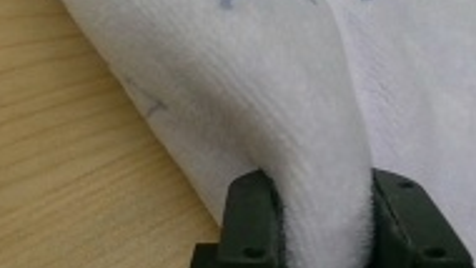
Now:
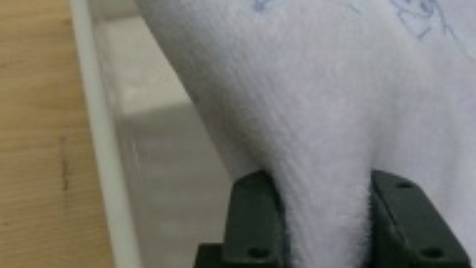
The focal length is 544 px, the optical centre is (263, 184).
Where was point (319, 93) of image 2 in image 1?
moved
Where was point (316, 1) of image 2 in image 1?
moved
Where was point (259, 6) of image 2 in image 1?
moved
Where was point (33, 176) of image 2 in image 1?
out of view
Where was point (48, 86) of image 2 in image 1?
out of view
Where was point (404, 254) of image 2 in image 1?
on the gripper
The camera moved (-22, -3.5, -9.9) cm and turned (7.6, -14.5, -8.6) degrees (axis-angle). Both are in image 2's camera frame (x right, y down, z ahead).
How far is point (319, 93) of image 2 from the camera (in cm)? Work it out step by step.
Match in image 1: it moved, so can't triangulate
Estimated depth: about 9.3 cm
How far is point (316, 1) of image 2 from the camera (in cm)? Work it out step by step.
Match in image 1: it moved, so can't triangulate
Estimated depth: about 10.0 cm
